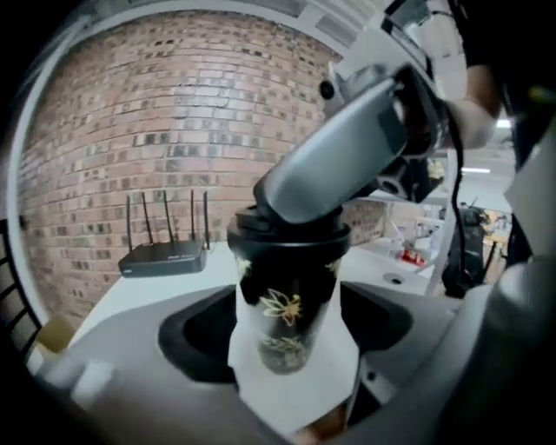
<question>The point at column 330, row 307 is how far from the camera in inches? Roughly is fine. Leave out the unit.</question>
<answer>8</answer>
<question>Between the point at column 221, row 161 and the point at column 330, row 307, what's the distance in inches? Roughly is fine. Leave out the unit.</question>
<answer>24</answer>
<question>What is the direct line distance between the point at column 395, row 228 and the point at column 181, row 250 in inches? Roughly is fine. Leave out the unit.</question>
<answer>66</answer>
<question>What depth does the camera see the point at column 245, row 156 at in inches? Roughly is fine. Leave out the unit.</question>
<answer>21</answer>
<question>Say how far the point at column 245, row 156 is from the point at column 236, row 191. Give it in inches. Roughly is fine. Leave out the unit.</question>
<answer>6</answer>
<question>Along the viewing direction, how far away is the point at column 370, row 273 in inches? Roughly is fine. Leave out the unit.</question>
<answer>12</answer>
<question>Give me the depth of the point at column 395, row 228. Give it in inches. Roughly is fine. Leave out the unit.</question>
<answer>44</answer>
